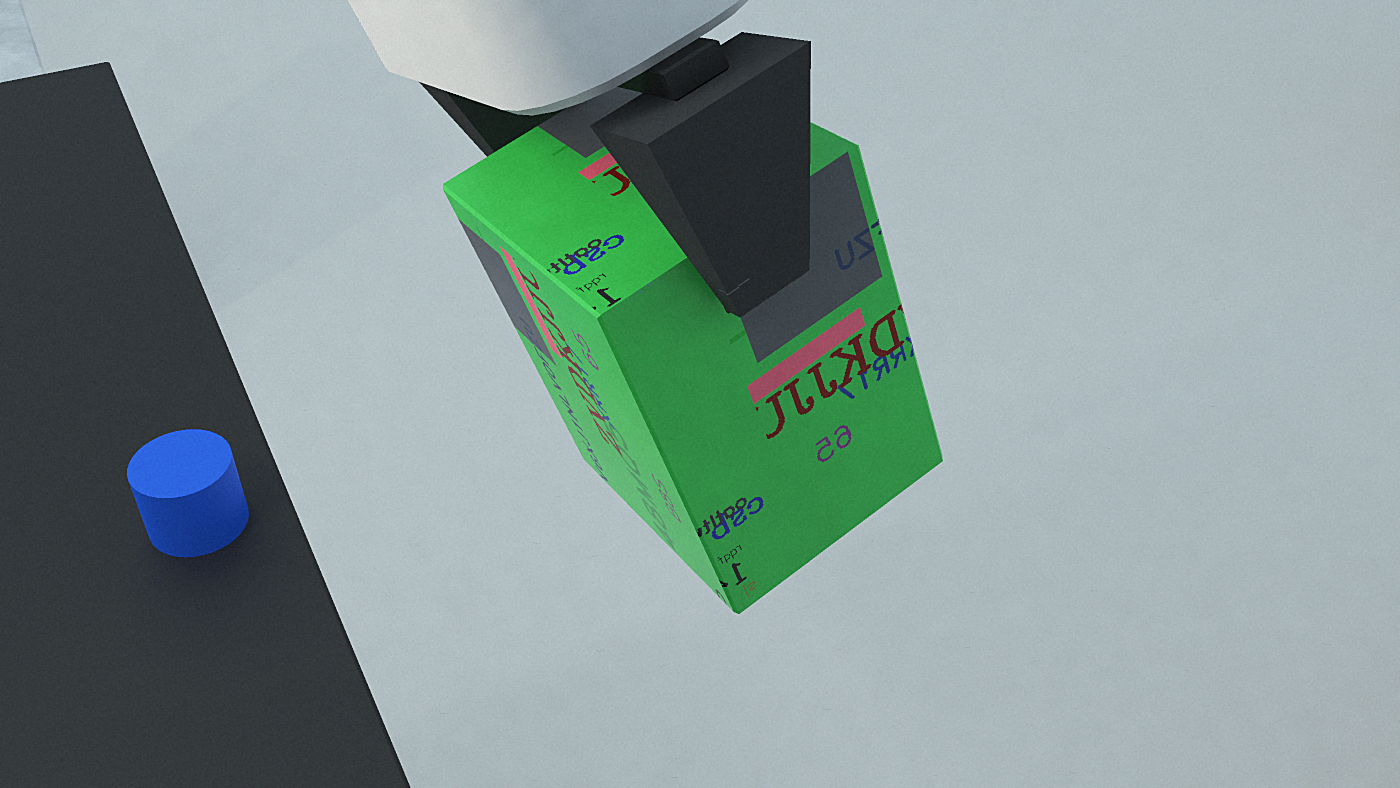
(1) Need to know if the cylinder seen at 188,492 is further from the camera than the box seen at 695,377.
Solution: yes
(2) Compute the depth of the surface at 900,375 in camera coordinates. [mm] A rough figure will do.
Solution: 311mm
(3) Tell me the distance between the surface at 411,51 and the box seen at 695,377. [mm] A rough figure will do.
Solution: 90mm
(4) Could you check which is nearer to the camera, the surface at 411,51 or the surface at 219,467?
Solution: the surface at 411,51
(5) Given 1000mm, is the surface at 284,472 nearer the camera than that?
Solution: no
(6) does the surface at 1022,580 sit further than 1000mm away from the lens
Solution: yes
